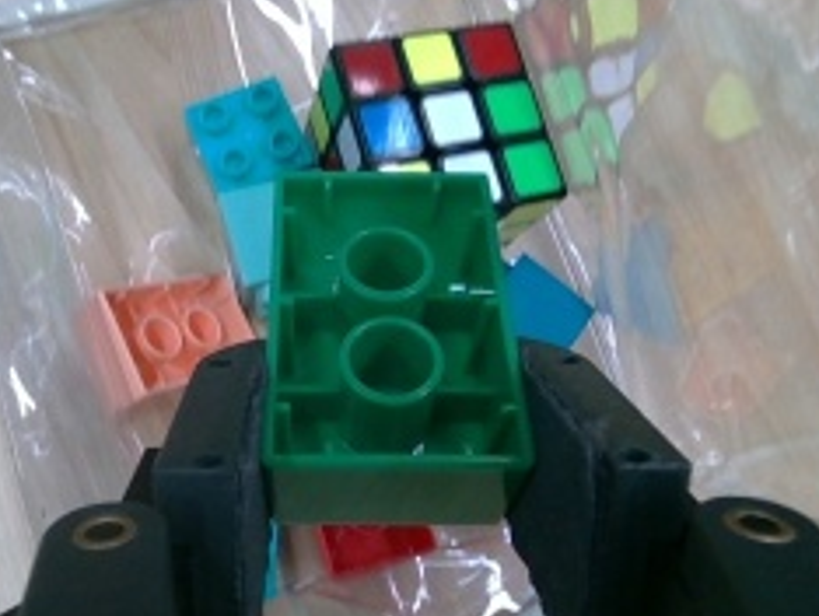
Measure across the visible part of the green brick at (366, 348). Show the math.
Actual span ~ 2.8 cm
Opposite edges: (267, 348), (516, 348)
Span in the image = 516 - 267 = 249 px
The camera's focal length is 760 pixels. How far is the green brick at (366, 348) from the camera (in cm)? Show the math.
Depth = focal length * actual span / span in the image = 760 * 2.8 / 249 = 8.5 cm
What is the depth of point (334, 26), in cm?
27.3
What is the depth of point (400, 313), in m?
0.089
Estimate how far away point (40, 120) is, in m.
0.246
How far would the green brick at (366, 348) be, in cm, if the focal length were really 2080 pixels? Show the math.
Depth = focal length * actual span / span in the image = 2080 * 2.8 / 249 = 23.4 cm
